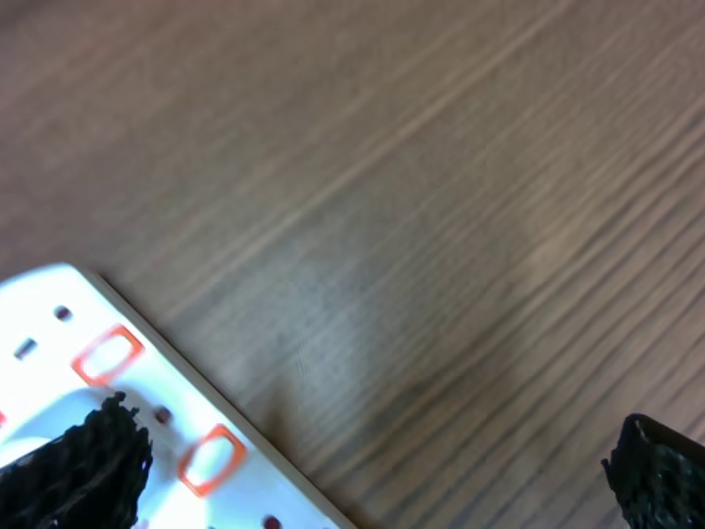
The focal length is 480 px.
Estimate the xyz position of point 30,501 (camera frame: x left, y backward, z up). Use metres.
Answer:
(0.043, -0.067, -0.032)

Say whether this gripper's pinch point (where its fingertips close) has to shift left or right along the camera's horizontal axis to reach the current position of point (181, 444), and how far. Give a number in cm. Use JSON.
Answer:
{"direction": "left", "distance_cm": 6.7}

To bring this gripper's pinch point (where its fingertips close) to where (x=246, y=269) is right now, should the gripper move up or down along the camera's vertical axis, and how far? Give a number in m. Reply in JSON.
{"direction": "up", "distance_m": 0.032}

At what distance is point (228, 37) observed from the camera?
23.5 centimetres

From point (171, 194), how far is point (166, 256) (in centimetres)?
2.8

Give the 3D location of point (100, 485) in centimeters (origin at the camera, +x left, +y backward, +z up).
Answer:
(4.1, -8.1, -3.6)

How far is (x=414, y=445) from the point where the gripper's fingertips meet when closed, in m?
0.105

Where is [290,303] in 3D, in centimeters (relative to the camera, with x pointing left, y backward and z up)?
(2.6, -20.5, -1.6)

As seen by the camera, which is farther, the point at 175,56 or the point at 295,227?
the point at 175,56

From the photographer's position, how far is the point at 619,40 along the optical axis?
0.738ft

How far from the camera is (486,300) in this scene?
201 millimetres

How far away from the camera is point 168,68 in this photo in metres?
0.233

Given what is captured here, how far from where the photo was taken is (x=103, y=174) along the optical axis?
223mm

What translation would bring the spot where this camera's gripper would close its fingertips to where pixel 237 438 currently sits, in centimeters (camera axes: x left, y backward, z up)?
(4.8, -7.9, -2.8)

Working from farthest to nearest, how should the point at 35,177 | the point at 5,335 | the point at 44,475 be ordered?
the point at 35,177
the point at 5,335
the point at 44,475

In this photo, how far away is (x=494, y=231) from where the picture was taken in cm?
20.8

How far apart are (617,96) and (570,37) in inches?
1.49

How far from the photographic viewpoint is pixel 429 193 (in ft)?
0.698

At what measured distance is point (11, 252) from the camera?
0.217m

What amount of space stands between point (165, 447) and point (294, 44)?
0.185 meters

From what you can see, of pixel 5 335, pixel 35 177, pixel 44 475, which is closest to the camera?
pixel 44 475

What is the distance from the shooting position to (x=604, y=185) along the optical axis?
20.9 centimetres

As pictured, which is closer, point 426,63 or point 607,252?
point 607,252

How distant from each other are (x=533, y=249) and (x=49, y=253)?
0.695ft

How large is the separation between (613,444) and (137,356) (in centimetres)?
18.9

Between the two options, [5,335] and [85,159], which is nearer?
[5,335]

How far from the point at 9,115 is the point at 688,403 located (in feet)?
1.075
